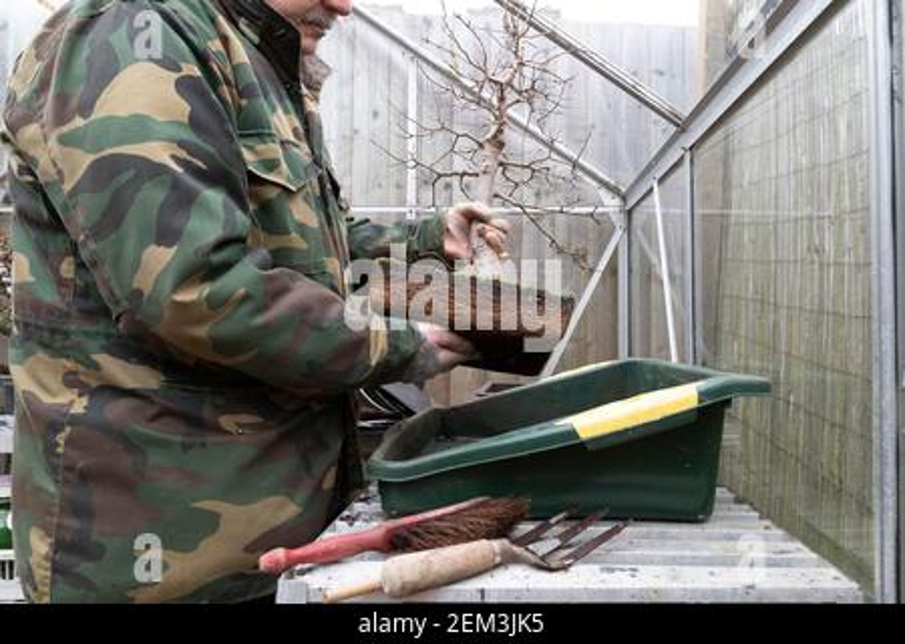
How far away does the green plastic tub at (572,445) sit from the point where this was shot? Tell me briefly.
Approximately 1.62m.
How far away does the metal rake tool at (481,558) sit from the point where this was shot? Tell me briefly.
Approximately 1.46m.
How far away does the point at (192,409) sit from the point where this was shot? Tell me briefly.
Approximately 1.62m.
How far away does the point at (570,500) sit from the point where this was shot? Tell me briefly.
Approximately 1.66m.
